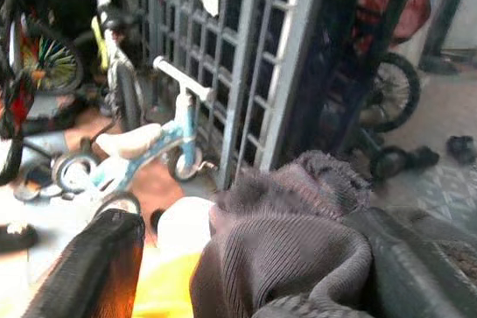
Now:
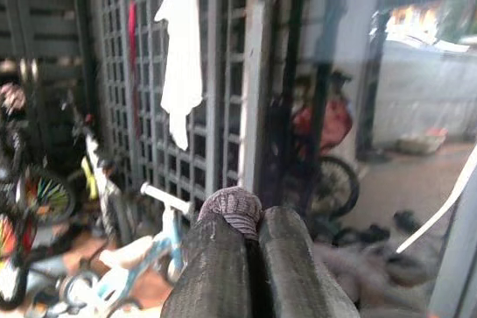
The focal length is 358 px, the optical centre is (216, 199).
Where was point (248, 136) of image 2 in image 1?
[299, 6]
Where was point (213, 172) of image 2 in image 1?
[244, 51]
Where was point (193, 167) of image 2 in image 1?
[221, 43]
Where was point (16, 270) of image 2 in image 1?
[6, 141]
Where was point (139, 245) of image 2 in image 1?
[144, 132]
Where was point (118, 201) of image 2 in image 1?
[127, 76]
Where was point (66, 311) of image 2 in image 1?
[60, 195]
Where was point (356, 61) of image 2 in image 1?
out of view
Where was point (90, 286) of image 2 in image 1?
[88, 171]
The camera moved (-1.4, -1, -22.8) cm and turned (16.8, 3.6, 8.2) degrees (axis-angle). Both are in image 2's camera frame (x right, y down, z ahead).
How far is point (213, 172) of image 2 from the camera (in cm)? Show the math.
In image 1: (244, 51)
Lens distortion: small
With the camera's turn undone = (244, 51) rotated by (-16.8, -3.6, -8.2) degrees = (208, 163)
Disparity in y = 163 - 172 = -9 px, too small to triangulate
Estimated depth: about 136.2 cm
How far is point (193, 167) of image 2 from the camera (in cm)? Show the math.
In image 1: (221, 43)
Lens distortion: small
With the camera's turn undone = (221, 43) rotated by (-16.8, -3.6, -8.2) degrees = (185, 158)
Disparity in y = 158 - 167 = -9 px, too small to triangulate
Estimated depth: about 151.2 cm
